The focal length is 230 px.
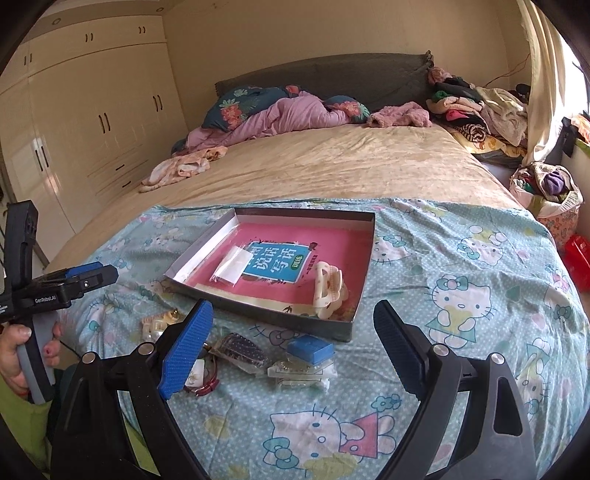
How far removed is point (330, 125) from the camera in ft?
4.42

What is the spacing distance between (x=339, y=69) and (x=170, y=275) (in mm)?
2057

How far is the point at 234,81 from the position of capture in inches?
74.50

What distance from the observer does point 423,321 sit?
0.735 ft

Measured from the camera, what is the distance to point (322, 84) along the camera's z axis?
64.33 inches

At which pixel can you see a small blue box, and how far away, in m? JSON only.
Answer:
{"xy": [309, 349], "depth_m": 0.204}

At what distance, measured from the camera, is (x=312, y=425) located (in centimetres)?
16.7

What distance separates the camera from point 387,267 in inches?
12.37

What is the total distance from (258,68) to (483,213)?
2.46m

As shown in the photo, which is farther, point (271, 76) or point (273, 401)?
point (271, 76)

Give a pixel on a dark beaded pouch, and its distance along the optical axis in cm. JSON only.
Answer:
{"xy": [242, 349], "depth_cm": 22.6}

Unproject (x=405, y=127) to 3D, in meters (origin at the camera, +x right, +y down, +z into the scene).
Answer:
(0.663, -0.677, 1.100)

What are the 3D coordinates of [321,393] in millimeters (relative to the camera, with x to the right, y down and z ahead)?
(29, 155, 195)

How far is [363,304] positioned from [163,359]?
0.25m

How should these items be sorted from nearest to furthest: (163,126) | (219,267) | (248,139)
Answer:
(219,267), (248,139), (163,126)

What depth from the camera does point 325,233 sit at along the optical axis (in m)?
0.41

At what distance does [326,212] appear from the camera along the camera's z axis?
0.41 m

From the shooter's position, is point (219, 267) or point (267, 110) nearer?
point (219, 267)

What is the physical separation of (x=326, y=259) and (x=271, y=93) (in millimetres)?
1555
